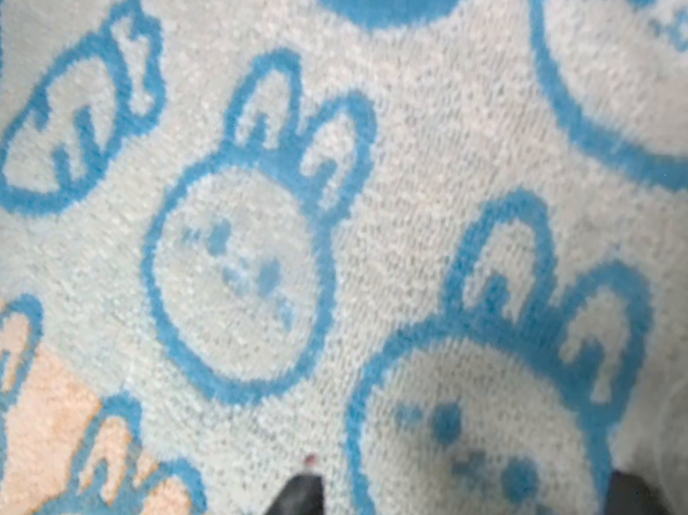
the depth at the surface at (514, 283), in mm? I'd say 107 millimeters.
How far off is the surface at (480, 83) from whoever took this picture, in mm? Maybe 106 millimeters.
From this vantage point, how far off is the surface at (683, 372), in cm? 9.7 centimeters, roughly.
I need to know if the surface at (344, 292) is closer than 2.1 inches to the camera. no
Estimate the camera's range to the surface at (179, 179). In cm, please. That's 14.5 centimeters.
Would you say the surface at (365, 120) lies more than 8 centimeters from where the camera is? yes
